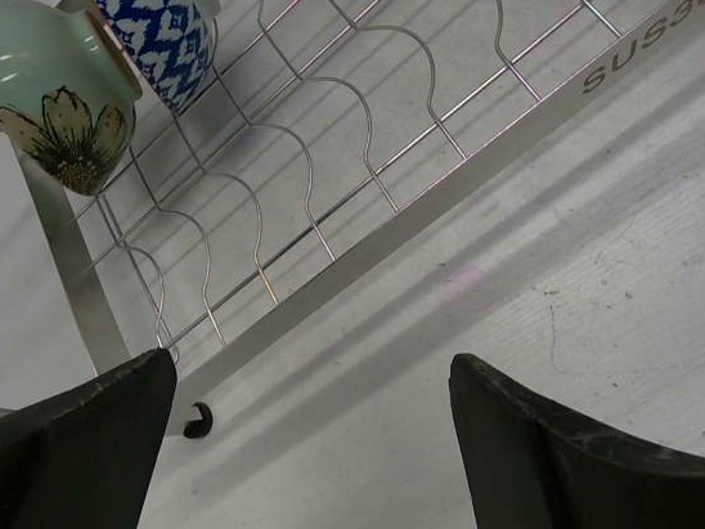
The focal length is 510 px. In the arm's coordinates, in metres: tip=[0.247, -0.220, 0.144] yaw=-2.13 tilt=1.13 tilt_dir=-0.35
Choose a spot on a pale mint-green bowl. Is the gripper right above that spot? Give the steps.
Pale mint-green bowl: at (49, 76)
Spot straight below the gripper: (422, 384)
Gap right in the picture ≈ -0.156 m
Gap up in the picture ≈ 0.153 m
Picture right, in the arm's axes = (cos(yaw), sin(yaw)) = (cos(-2.13), sin(-2.13)) = (-0.531, -0.848)
Picture up, in the arm's axes = (-sin(yaw), cos(yaw)) = (0.848, -0.531)
Move = gap right × picture right + gap up × picture up = -0.156 × (-0.531, -0.848) + 0.153 × (0.848, -0.531) = (0.213, 0.051) m
Goal = tip + move = (0.247, -0.220) + (0.213, 0.051) = (0.460, -0.169) m
Length of the move = √(0.213² + 0.051²) = 0.219 m
Lined up (within 0.02 m)? 0.219 ≥ 0.02, so no
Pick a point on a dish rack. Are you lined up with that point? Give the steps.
Dish rack: at (350, 116)
Spot straight below the gripper: (422, 384)
Gap right in the picture ≈ -0.037 m
Gap up in the picture ≈ 0.164 m
Picture right, in the arm's axes = (cos(yaw), sin(yaw)) = (cos(-2.13), sin(-2.13)) = (-0.531, -0.848)
Picture up, in the arm's axes = (-sin(yaw), cos(yaw)) = (0.848, -0.531)
Move = gap right × picture right + gap up × picture up = -0.037 × (-0.531, -0.848) + 0.164 × (0.848, -0.531) = (0.159, -0.056) m
Goal = tip + move = (0.247, -0.220) + (0.159, -0.056) = (0.406, -0.276) m
Length of the move = √(0.159² + (-0.056)²) = 0.169 m
Lined up (within 0.02 m)? 0.169 ≥ 0.02, so no
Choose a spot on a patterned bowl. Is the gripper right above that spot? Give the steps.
Patterned bowl: at (164, 32)
Spot straight below the gripper: (422, 384)
Gap right in the picture ≈ -0.097 m
Gap up in the picture ≈ 0.170 m
Picture right, in the arm's axes = (cos(yaw), sin(yaw)) = (cos(-2.13), sin(-2.13)) = (-0.531, -0.848)
Picture up, in the arm's axes = (-sin(yaw), cos(yaw)) = (0.848, -0.531)
Move = gap right × picture right + gap up × picture up = -0.097 × (-0.531, -0.848) + 0.170 × (0.848, -0.531) = (0.196, -0.008) m
Goal = tip + move = (0.247, -0.220) + (0.196, -0.008) = (0.443, -0.228) m
Length of the move = √(0.196² + (-0.008)²) = 0.196 m
Lined up (within 0.02 m)? 0.196 ≥ 0.02, so no
